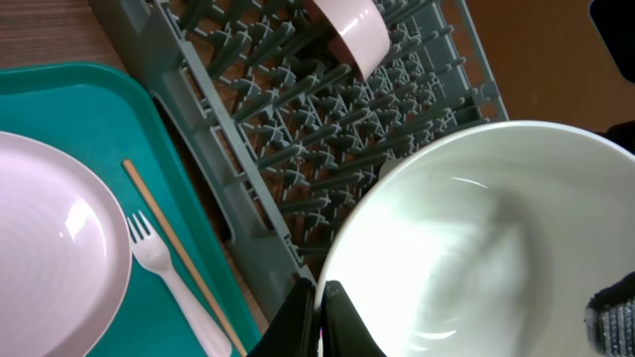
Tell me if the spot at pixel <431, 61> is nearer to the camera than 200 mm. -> Nope.
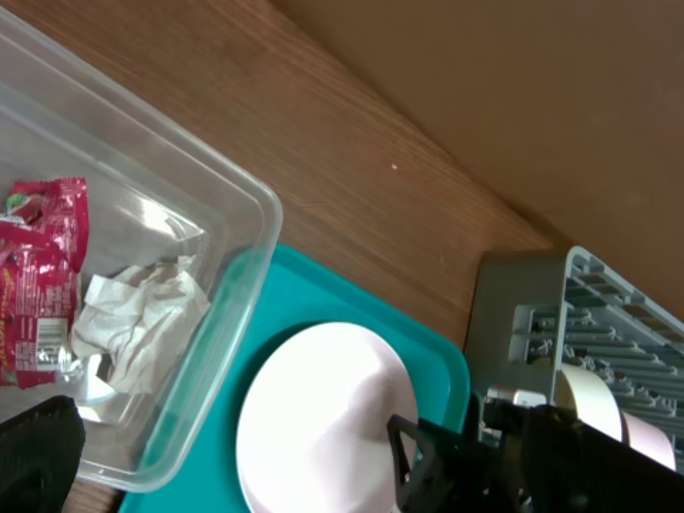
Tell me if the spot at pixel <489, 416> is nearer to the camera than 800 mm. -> Yep.
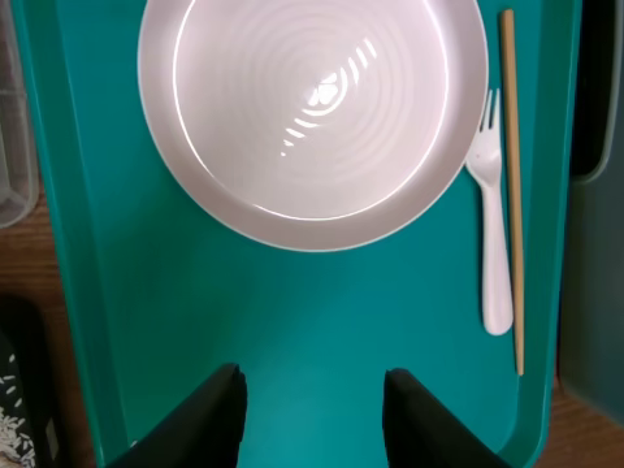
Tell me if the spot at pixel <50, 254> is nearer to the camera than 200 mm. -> Nope.
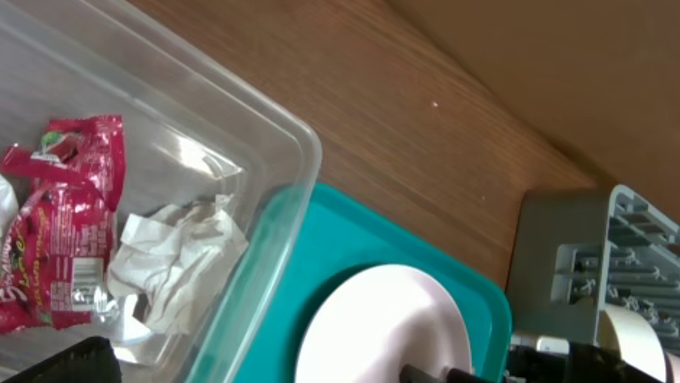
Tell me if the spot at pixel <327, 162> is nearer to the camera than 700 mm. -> Yep.
